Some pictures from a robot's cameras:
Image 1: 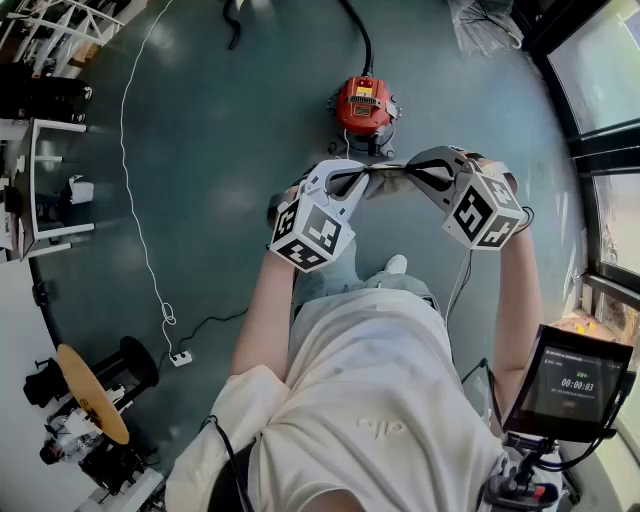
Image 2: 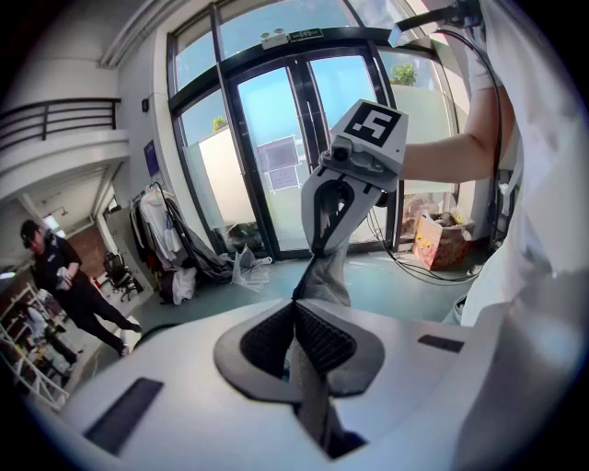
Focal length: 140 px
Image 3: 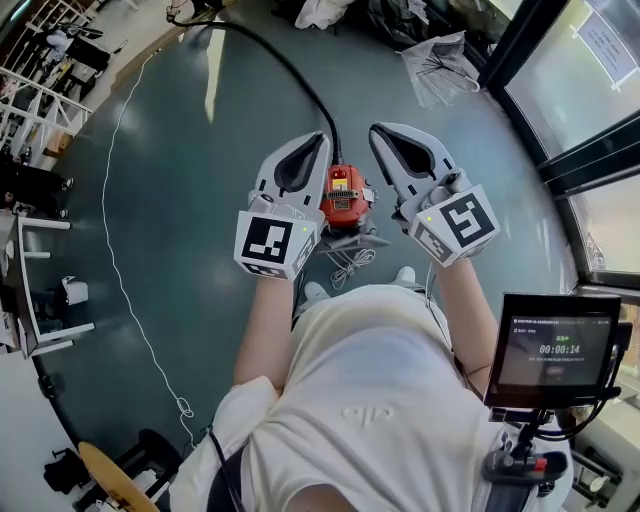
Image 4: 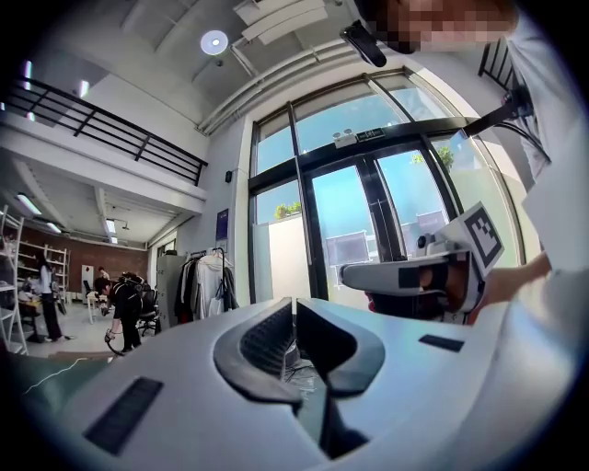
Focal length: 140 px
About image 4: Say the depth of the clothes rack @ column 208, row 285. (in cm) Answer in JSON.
{"answer_cm": 140}
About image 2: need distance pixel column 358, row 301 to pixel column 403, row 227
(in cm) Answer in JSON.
{"answer_cm": 114}
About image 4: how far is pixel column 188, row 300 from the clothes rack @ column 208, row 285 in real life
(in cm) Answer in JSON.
{"answer_cm": 42}
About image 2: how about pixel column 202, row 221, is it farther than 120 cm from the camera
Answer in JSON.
{"answer": true}
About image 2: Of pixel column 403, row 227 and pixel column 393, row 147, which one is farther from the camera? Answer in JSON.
{"answer": "pixel column 403, row 227"}
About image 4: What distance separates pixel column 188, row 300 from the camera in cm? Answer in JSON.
{"answer_cm": 140}
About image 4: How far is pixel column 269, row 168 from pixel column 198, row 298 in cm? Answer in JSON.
{"answer_cm": 211}
